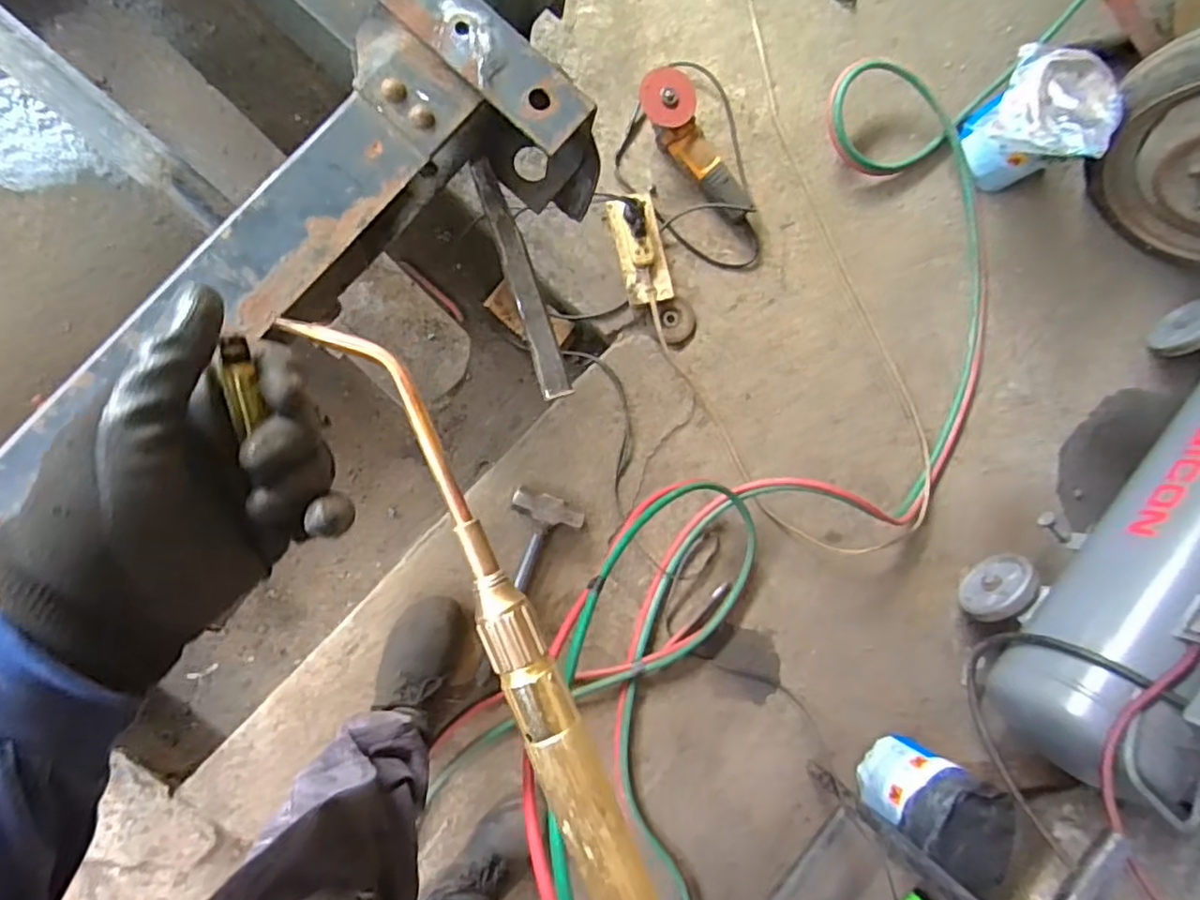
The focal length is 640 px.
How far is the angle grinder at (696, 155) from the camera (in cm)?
113.8
